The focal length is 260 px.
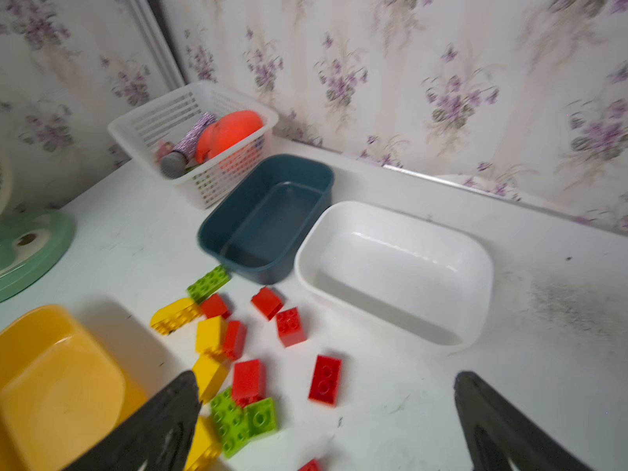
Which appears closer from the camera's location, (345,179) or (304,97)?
(345,179)

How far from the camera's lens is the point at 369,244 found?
0.451 meters

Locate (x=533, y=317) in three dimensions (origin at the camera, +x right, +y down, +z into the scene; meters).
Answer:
(0.297, 0.103, 0.349)

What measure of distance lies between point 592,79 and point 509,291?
30.1 cm

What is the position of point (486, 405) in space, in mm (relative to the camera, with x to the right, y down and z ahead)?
(52, 48, 78)

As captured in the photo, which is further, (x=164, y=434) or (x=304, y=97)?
(x=304, y=97)

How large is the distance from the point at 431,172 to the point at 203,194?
48.3 cm

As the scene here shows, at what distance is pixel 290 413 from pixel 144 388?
0.676 feet

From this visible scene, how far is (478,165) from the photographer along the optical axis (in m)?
0.508

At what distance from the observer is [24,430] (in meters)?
0.348

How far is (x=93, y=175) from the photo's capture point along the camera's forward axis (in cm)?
71.3

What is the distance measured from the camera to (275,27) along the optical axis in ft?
1.787

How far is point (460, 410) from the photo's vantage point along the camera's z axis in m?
0.095

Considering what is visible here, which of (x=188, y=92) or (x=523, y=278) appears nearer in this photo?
(x=523, y=278)

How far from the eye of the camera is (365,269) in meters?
0.424

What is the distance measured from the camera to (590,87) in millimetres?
366

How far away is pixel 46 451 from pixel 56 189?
56.7cm

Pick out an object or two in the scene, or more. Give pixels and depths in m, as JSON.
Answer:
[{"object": "red brick", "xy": [324, 380], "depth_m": 0.325}]
